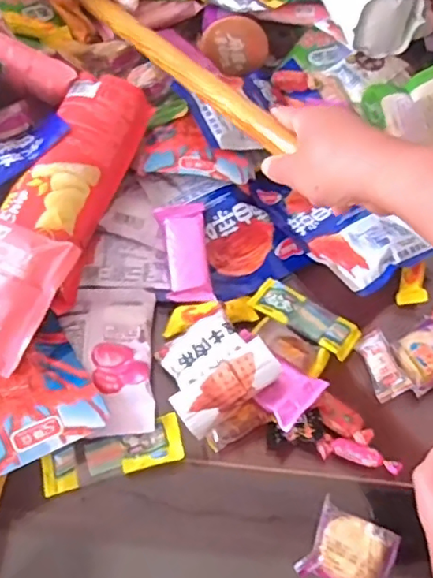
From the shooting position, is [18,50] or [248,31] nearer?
[18,50]

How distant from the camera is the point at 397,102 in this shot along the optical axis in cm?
54.5

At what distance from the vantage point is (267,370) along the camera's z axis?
0.41 metres

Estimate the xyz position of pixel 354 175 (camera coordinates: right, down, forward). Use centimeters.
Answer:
(9.0, -7.4, 36.8)

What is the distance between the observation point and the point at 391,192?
0.35 m

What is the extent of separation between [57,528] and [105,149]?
1.780 feet

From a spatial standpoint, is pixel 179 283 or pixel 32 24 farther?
pixel 32 24

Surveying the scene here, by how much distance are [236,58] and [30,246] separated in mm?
348

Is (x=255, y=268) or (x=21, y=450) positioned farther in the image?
(x=255, y=268)

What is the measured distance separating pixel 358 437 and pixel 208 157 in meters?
0.29

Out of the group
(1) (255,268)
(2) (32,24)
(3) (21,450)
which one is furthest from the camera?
(2) (32,24)

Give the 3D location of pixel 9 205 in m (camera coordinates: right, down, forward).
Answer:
(-0.172, -0.070, 0.487)

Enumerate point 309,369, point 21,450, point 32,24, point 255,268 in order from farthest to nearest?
point 32,24
point 255,268
point 309,369
point 21,450

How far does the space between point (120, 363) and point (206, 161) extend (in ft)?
0.68

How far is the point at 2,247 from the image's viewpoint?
44.8 cm

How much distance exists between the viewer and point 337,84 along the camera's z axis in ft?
2.02

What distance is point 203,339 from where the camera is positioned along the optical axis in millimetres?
455

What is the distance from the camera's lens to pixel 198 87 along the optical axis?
1.718 feet

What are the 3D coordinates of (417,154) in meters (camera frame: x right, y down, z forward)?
(0.121, -0.081, 0.339)

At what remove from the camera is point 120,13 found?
24.63 inches

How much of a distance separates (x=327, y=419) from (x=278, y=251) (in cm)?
17.6

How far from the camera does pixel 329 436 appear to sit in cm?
43.6

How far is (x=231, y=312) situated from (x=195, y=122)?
0.20m
